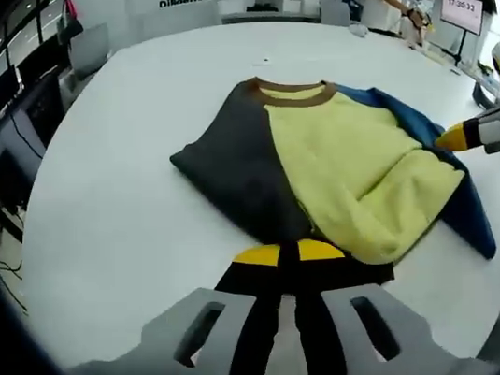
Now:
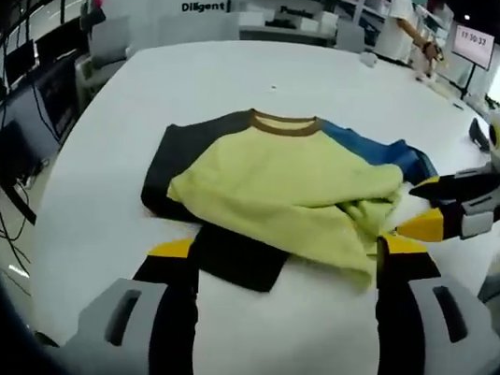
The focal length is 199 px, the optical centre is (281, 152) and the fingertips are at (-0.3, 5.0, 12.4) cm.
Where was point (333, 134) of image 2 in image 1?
[354, 96]
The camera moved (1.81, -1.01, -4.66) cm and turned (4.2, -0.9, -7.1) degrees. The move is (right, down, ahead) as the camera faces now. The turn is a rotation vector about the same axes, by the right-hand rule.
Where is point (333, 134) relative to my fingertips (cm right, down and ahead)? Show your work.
Same point in image 1: (354, 96)
Lens distortion: too large to triangulate
Depth by eye: about 33.6 cm
Right of the camera: about 9.0 cm
Down from the camera: about -3.1 cm
From the fingertips = (right, down, depth) - fingertips = (9.0, -3.1, 33.6) - (-0.3, 5.0, 12.4) = (9.3, -8.1, 21.2) cm
Between the fingers? no
